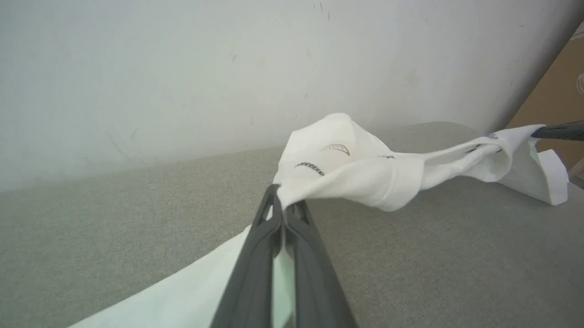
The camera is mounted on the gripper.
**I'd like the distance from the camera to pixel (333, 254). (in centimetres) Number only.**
22.1

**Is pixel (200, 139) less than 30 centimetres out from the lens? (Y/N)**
N

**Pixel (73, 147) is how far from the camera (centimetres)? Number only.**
41.4

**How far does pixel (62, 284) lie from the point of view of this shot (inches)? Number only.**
7.1

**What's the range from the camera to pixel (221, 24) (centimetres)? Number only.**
36.4

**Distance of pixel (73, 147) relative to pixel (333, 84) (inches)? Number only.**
21.5

